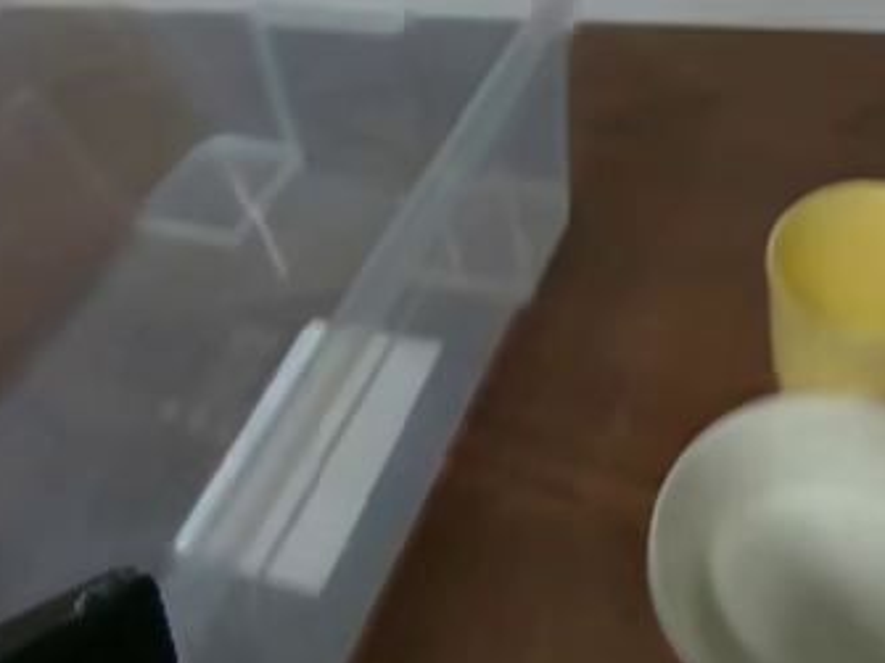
To lose sight of the yellow cup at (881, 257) as quickly as possible by panning, which way should the camera go, left or right?
left
Using clock directions with 12 straight ahead, is the yellow cup nearer 9 o'clock or 3 o'clock for someone behind the camera facing the same way?
3 o'clock
Suppose I mirror this picture across its horizontal axis. Would the white bowl at (841, 529) then appear on the right or left?
right
